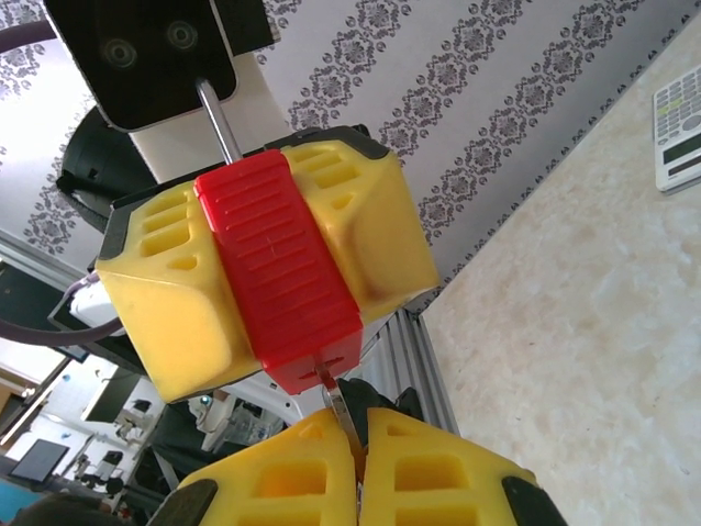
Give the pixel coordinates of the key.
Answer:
[337, 398]

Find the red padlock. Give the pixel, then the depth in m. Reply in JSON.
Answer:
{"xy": [287, 269], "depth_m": 0.081}

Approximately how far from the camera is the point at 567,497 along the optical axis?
0.360 m

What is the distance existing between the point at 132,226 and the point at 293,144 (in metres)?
0.055

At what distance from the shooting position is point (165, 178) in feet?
0.518

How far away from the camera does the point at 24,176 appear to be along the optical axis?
2.151 feet

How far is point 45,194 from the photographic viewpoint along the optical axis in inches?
26.32

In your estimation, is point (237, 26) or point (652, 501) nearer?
point (237, 26)

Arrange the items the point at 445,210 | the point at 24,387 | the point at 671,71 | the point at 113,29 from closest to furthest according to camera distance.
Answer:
1. the point at 113,29
2. the point at 671,71
3. the point at 445,210
4. the point at 24,387

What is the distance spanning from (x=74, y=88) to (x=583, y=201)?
713mm

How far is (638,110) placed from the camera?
0.558 meters

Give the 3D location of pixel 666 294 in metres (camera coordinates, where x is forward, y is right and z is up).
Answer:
(0.387, 0.286, -0.029)

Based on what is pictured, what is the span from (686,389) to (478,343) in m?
0.262

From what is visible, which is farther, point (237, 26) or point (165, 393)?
point (237, 26)

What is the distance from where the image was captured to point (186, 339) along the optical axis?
82 mm

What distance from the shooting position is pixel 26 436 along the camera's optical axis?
2.731m

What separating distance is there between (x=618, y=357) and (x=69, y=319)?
520 mm

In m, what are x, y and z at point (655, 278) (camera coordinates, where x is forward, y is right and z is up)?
(0.405, 0.289, -0.015)

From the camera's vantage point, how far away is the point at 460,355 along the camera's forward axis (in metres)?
0.596
